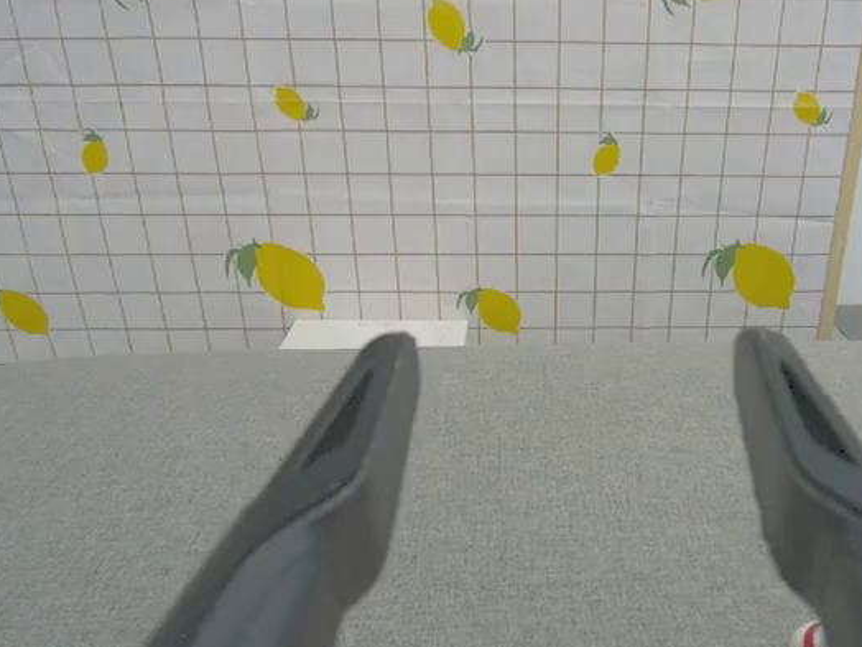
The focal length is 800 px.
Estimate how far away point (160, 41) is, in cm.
88.0
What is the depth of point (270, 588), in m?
0.069
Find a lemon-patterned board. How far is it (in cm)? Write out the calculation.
Location: (746, 260)
Edges: (706, 258), (793, 287)
Size in the image = √((793 − 706)² + (287 − 258)²) = 92 px
Real size ≈ 12.1 cm
Depth = focal length × real size / size in the image = 800 × 12.1 / 92 = 105.2 cm
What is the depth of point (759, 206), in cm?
97.5
